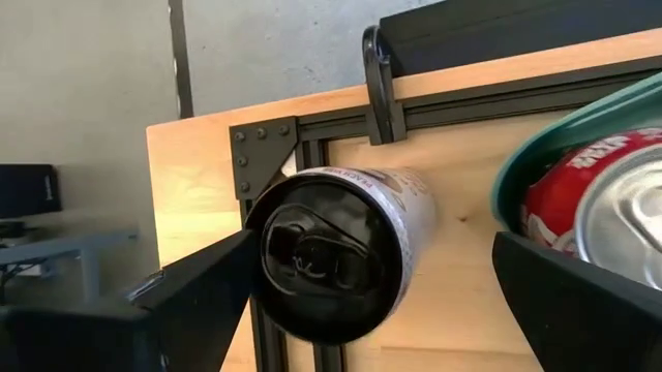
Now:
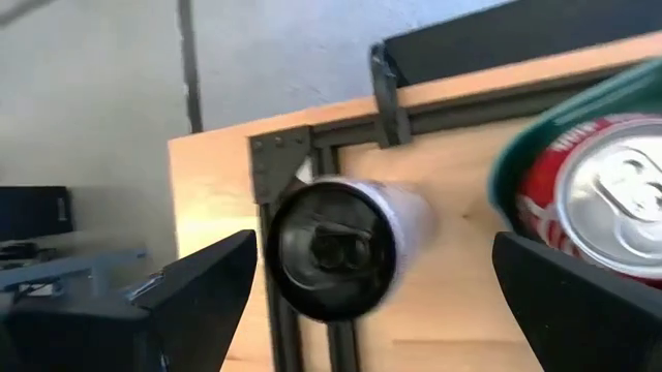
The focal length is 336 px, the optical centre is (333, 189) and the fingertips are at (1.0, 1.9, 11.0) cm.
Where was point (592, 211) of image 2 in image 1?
[617, 243]
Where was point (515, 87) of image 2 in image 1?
[521, 82]
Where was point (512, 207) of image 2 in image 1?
[516, 220]
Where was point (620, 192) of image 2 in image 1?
[651, 223]
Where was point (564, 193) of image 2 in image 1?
[584, 220]
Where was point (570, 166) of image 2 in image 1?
[596, 189]
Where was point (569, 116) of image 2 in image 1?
[583, 120]
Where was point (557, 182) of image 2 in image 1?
[578, 207]
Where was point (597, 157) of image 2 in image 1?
[628, 179]
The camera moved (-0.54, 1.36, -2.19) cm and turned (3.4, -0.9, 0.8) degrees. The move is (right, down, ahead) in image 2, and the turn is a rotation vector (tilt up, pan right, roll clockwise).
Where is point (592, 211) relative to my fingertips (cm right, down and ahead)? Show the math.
Same point in image 1: (617, 243)
Lens distortion: small
With the camera's turn undone = (617, 243) rotated by (-3.4, 0.9, -0.8) degrees = (630, 260)
Parallax in y = 260 - 211 = 49 px
Pixels from centre = 260 - 189 = 71 px
Depth = (focal length · move down - pixels from centre · move ahead) / parallax = (336 · 1.36 - 71 · (-2.19)) / 49 = (456.96 - (-155.49)) / 49 = 612.45 / 49 = 12.5 cm
Right of the camera = (x - centre x) · depth / focal length = (592 - 333) · 12.5 / 336 = 9.6 cm
Down from the camera = (y - centre y) · depth / focal length = (211 - 189) · 12.5 / 336 = 0.8 cm
From the fingertips = (right, down, depth) - fingertips = (9.6, 0.8, 12.5) - (1.0, 1.9, 11.0) = (8.6, -1.1, 1.5) cm
Between the fingers? no
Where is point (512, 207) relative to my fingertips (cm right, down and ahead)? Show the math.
Same point in image 1: (516, 220)
Lens distortion: small
With the camera's turn undone = (516, 220) rotated by (-3.4, 0.9, -0.8) degrees = (525, 238)
Parallax in y = 238 - 207 = 31 px
Pixels from centre = 238 - 189 = 49 px
Depth = (focal length · move down - pixels from centre · move ahead) / parallax = (336 · 1.36 - 49 · (-2.19)) / 31 = (456.96 - (-107.31)) / 31 = 564.27 / 31 = 18.2 cm
Right of the camera = (x - centre x) · depth / focal length = (512 - 333) · 18.2 / 336 = 9.7 cm
Down from the camera = (y - centre y) · depth / focal length = (207 - 189) · 18.2 / 336 = 1.0 cm
From the fingertips = (right, down, depth) - fingertips = (9.7, 1.0, 18.2) - (1.0, 1.9, 11.0) = (8.7, -0.9, 7.2) cm
Between the fingers? no
